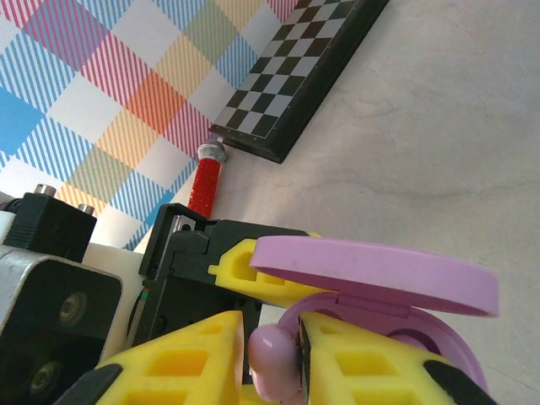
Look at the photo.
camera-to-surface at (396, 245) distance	35.4 cm
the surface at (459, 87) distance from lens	39.9 cm
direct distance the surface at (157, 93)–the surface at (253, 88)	18.6 cm
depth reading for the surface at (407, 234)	35.3 cm
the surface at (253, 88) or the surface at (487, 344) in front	the surface at (487, 344)
